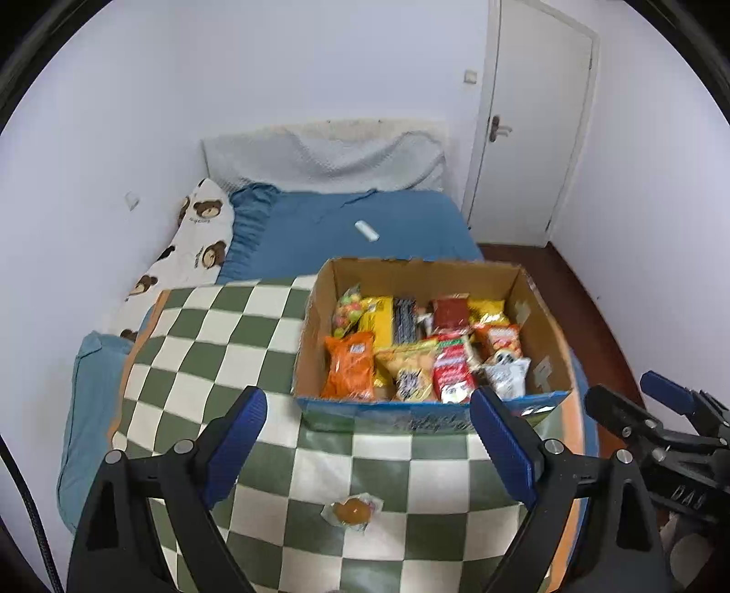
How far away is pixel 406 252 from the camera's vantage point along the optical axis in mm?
1186

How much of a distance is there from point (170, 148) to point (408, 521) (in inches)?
65.32

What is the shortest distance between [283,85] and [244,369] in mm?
1514

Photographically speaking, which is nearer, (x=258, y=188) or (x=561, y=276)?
(x=258, y=188)

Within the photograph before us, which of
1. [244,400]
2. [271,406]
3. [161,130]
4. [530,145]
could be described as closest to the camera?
[244,400]

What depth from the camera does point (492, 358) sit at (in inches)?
14.88

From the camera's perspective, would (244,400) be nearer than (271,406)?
Yes

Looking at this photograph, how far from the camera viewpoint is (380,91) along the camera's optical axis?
1203 mm

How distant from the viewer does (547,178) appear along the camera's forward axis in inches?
61.23

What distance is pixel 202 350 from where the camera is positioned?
431 mm

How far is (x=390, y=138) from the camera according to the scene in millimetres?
1372

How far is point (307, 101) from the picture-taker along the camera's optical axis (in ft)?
4.005

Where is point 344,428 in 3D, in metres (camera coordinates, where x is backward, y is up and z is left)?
(-0.332, -0.153, 0.026)

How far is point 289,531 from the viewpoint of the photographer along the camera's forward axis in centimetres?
26.5

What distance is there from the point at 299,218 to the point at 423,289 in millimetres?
1063

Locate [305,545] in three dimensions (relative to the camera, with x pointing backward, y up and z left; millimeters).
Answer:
(-255, -302, 76)

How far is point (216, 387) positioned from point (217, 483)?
0.378 m

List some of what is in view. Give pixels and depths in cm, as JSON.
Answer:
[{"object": "small wrapped orange sweet", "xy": [350, 511], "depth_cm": 27.8}, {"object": "blue sheet", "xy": [342, 219], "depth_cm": 134.5}, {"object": "cardboard box", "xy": [320, 292], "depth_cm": 41.3}, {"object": "green-and-white checked cloth", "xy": [219, 347], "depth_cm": 43.6}, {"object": "bear-print pillow", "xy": [191, 247], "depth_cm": 107.7}, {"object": "white remote", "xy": [367, 231], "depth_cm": 128.6}]
